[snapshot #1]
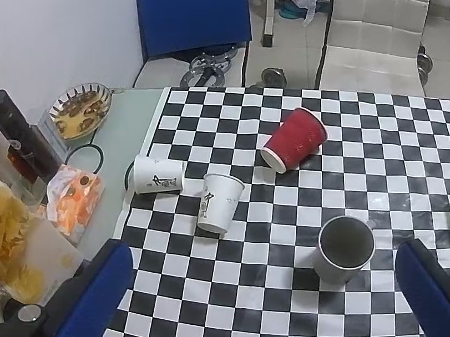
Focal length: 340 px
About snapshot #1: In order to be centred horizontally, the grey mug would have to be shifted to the left.
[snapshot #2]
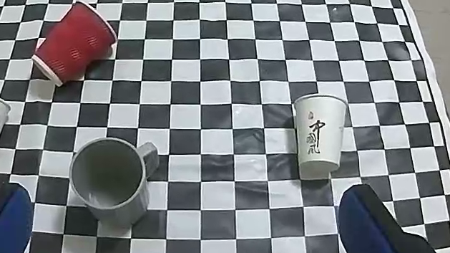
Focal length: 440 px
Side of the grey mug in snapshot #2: left.
